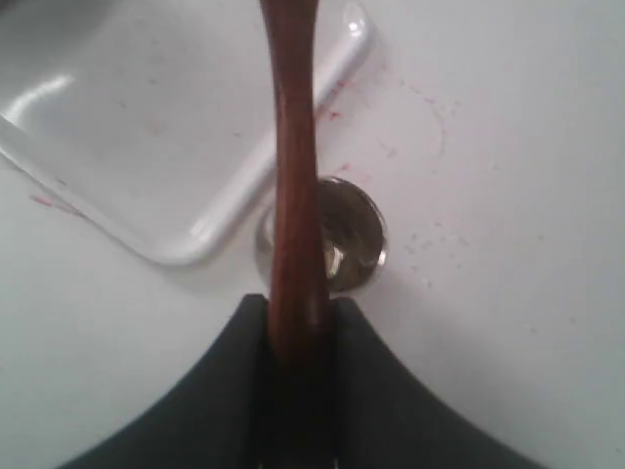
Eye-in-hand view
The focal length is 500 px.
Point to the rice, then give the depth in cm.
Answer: No rice in view.
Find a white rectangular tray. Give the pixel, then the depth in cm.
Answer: x=163, y=122, 36.4 cm
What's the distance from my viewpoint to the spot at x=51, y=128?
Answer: About 34.5 cm.
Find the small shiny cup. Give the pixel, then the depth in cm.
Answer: x=348, y=236, 32.2 cm
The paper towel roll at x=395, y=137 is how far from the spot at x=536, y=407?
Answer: No paper towel roll in this image.
